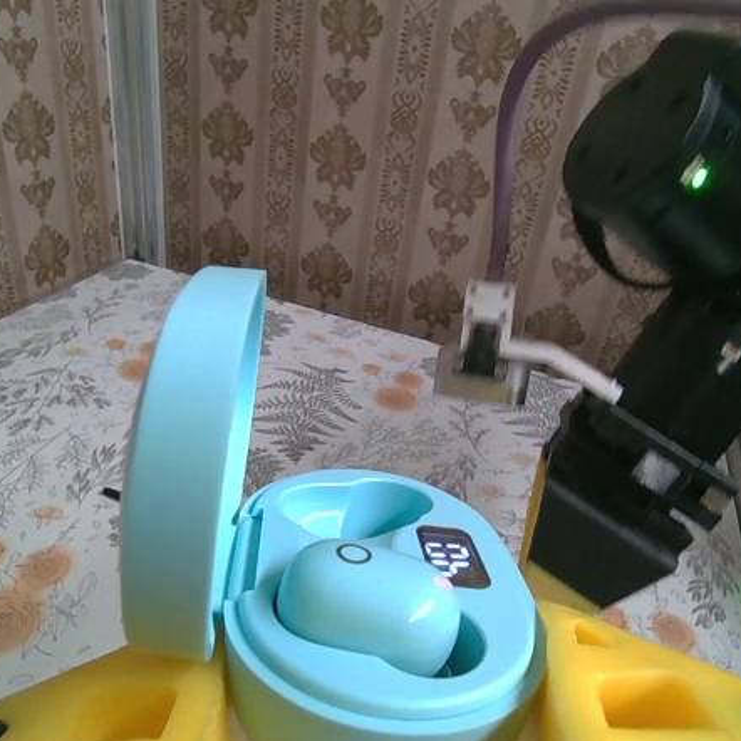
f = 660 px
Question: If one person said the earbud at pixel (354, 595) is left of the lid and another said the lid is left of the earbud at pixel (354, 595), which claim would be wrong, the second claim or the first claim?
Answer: the first claim

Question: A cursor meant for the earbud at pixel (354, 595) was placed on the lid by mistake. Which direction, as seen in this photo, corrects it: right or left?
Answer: right

